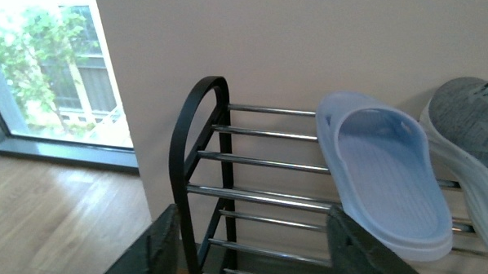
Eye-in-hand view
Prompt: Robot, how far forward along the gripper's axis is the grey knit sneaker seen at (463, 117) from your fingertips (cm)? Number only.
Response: 20.3

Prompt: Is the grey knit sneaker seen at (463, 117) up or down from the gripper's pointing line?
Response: down

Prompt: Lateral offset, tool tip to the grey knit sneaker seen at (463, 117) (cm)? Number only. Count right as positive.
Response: 21.7

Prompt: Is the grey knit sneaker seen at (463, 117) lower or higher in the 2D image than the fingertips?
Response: higher

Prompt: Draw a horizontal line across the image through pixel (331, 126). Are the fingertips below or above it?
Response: below

